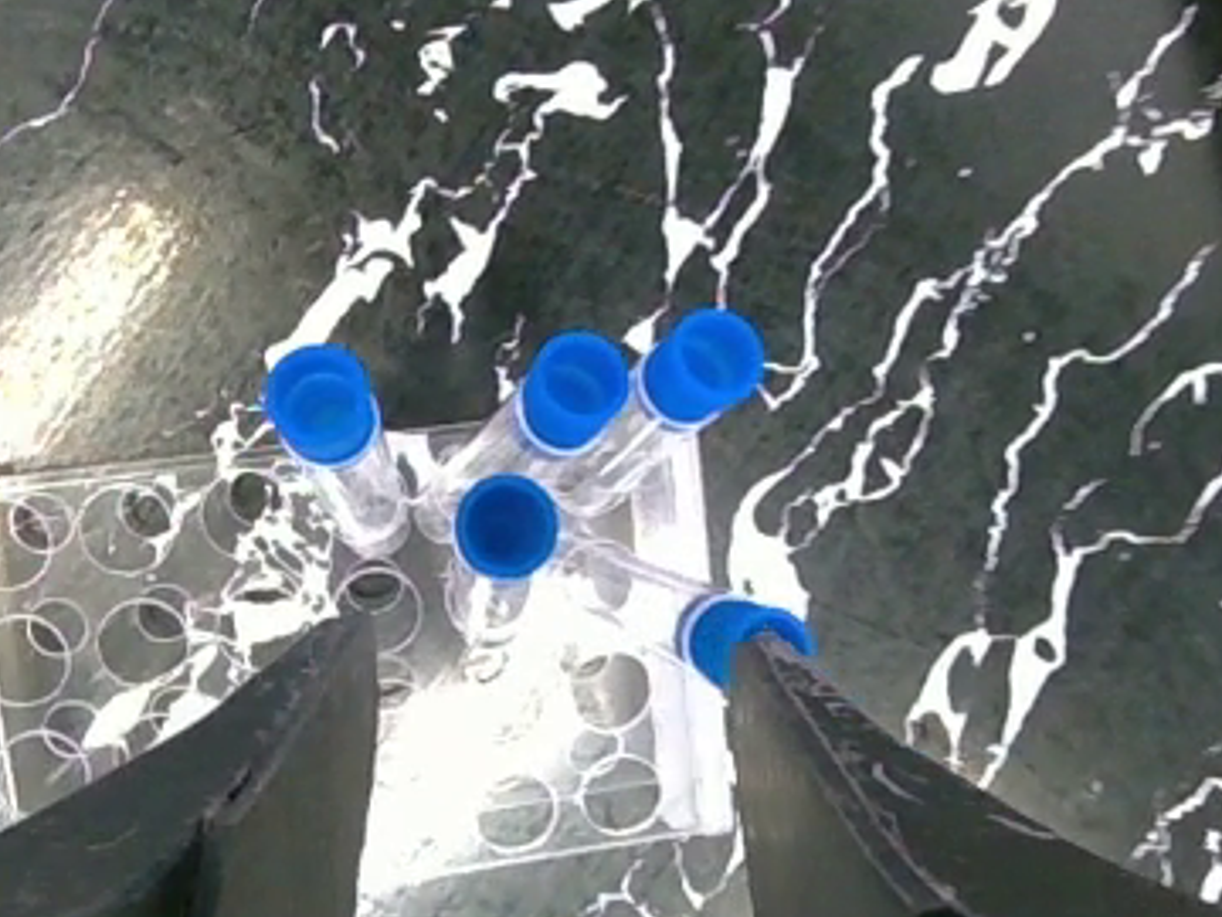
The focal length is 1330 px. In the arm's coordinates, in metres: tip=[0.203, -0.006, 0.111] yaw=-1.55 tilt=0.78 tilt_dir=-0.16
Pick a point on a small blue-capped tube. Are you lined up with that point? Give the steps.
Small blue-capped tube: pixel (578, 385)
Going straight down, the gripper lands at: (469, 540)
Error right in the picture ~ 0.006 m
Error up in the picture ~ 0.031 m
Picture right, in the arm's axes = (cos(yaw), sin(yaw)) = (cos(-1.55), sin(-1.55)) = (0.021, -1.000)
Picture up, in the arm's axes = (-sin(yaw), cos(yaw)) = (1.000, 0.021)
Move = error right * picture right + error up * picture up = 0.006 * (0.021, -1.000) + 0.031 * (1.000, 0.021) = (0.031, -0.005) m
Target = tip + move = (0.203, -0.006) + (0.031, -0.005) = (0.234, -0.011) m
Distance to move = sqrt(0.031**2 + (-0.005)**2) = 0.031 m
Lined up (within 0.02 m)? 0.031 >= 0.02, so no
